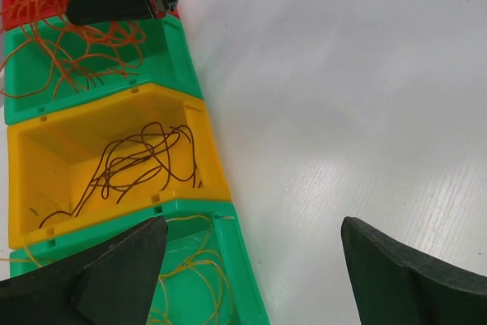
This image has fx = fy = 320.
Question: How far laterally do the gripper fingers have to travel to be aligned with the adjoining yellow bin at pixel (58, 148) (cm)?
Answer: Left 20.5 centimetres.

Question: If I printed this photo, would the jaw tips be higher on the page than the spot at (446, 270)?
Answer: Yes.

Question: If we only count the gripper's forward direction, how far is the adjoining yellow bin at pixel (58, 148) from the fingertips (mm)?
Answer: 155 millimetres.

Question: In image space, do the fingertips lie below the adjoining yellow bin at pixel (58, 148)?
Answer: Yes.

